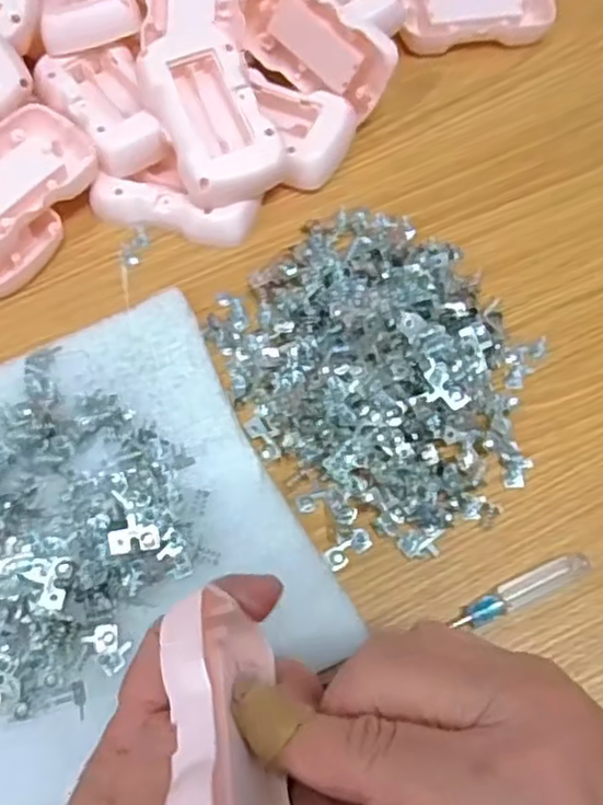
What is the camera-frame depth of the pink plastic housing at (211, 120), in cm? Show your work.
Opposite edges: (172, 36), (243, 200)
True size parallel to the image plane ≈ 8.9 cm
Size in the image = √((243 - 172)² + (200 - 36)²) = 179 px
Focal length ≈ 740 px
Distance = focal length · true size / size in the image = 740 · 8.9 / 179 = 36.8 cm
